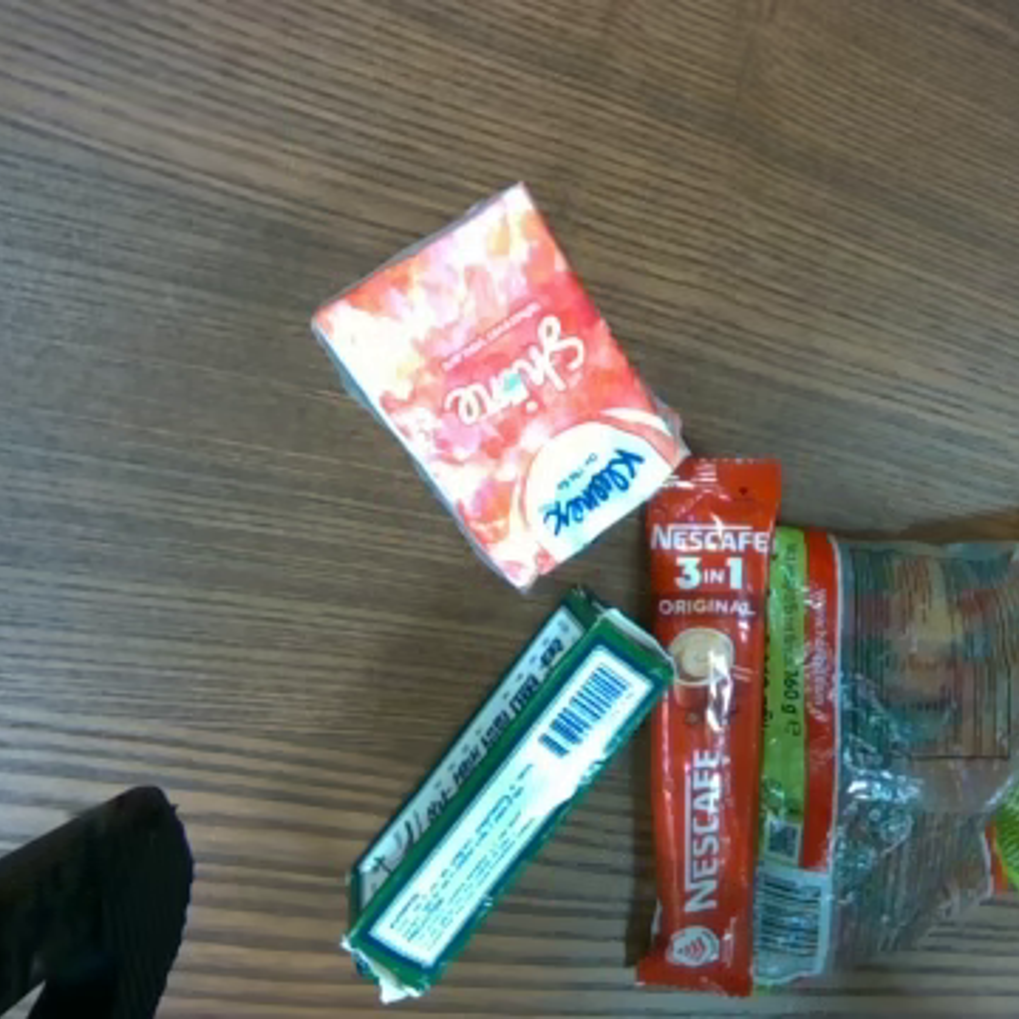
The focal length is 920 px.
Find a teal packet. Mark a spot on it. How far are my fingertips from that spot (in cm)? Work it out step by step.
Where the fingertips would meet: pixel (638, 838), depth ≈ 9.5 cm
Teal packet: pixel (584, 680), depth ≈ 20.9 cm
Forward = object depth − fingertip depth = 20.9 − 9.5 = 11.4 cm
Right of the fingertips ≈ -1.3 cm
Down from the fingertips ≈ 0.4 cm
Total distance = √(forward² + right² + down²) = √(11.4² + (-1.3)² + 0.4²) = 11.5 cm
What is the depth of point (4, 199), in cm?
18.3
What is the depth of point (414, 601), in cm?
22.6
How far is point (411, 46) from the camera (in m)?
0.20
